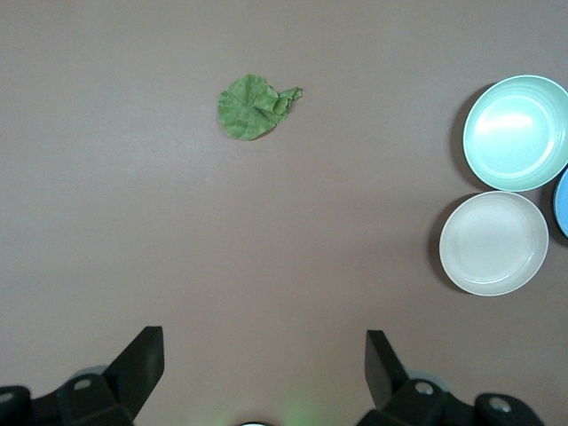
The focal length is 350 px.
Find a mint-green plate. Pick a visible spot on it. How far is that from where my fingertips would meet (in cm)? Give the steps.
Where the fingertips would meet: pixel (265, 346), depth ≈ 16.4 cm
Mint-green plate: pixel (516, 132), depth ≈ 60.9 cm
Forward = object depth - fingertip depth = 60.9 - 16.4 = 44.5 cm
Right of the fingertips ≈ 42.0 cm
Down from the fingertips ≈ -21.2 cm
Distance = √(forward² + right² + down²) = √(44.5² + 42.0² + (-21.2)²) = 64.8 cm
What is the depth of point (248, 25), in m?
0.60
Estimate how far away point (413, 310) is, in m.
0.67
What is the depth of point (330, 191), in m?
0.64
